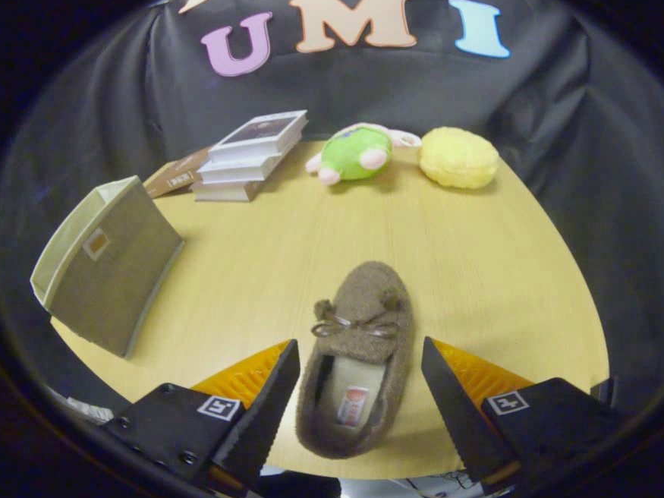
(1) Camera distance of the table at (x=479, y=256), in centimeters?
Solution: 31.1 cm
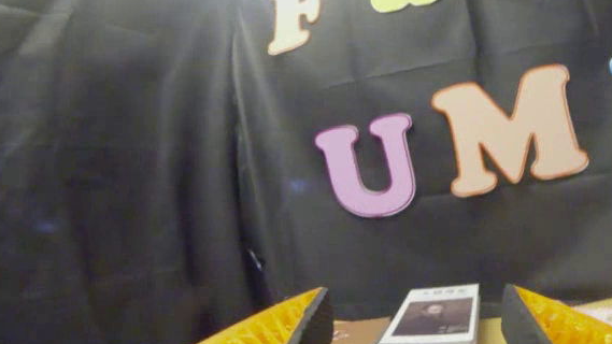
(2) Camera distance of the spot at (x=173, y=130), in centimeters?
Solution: 111.1 cm
